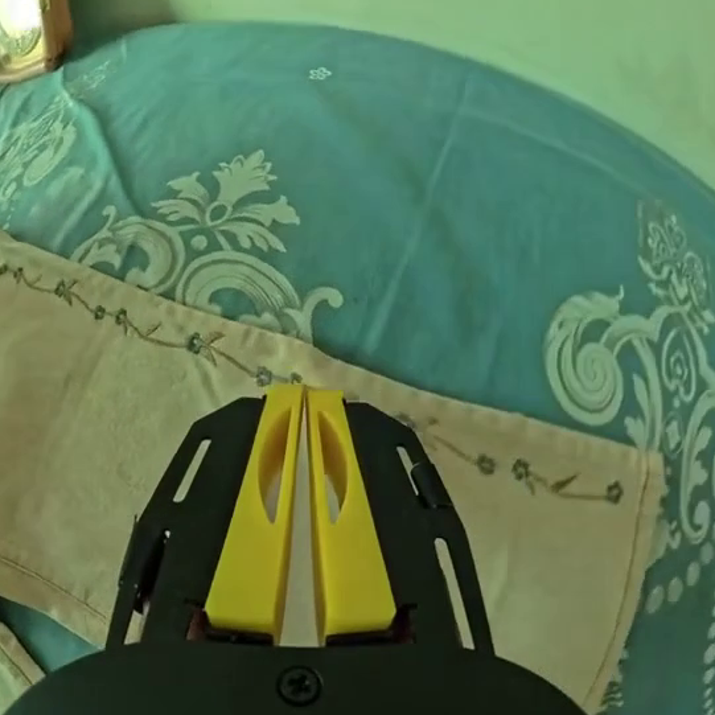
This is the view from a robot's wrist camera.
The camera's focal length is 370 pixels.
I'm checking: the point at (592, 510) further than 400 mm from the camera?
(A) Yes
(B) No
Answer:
(B)
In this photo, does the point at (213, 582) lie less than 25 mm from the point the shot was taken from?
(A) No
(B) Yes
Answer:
(A)
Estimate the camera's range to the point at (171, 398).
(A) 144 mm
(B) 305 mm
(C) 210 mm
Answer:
(C)
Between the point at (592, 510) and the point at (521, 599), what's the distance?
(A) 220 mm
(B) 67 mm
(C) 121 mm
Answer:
(B)
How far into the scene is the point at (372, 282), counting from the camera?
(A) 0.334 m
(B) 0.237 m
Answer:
(B)
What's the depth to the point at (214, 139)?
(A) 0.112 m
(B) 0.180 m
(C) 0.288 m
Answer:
(C)
